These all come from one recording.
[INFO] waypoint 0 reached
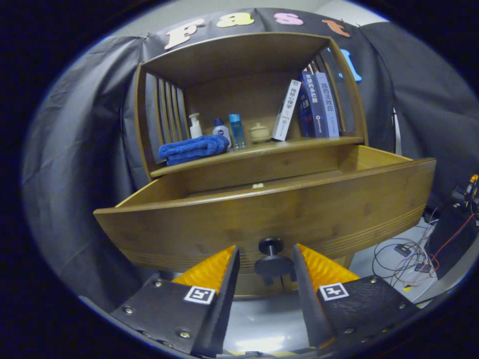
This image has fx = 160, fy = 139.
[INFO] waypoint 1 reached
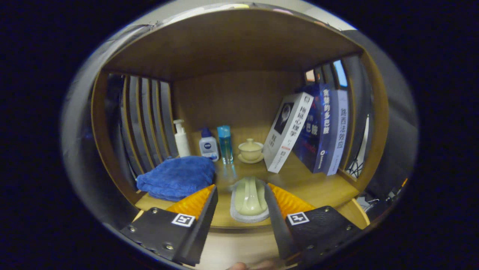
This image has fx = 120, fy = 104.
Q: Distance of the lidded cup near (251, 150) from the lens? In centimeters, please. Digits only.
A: 36.6
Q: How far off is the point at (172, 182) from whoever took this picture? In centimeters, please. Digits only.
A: 20.5
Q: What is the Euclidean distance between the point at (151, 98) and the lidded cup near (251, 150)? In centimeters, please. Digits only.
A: 36.7
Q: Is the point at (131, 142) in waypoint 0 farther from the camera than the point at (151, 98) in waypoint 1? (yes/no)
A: Yes.
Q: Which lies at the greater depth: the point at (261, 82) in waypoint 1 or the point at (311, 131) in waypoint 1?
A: point at (261, 82) in waypoint 1
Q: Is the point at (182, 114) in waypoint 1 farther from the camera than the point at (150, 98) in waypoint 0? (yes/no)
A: No.
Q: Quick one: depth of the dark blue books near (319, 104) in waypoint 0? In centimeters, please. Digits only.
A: 40.9
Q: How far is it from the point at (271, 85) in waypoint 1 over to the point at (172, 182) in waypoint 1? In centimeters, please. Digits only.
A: 46.3
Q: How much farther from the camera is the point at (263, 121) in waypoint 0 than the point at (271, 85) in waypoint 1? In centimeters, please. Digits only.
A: 23.4
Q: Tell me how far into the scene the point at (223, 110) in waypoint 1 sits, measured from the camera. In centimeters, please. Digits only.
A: 44.1
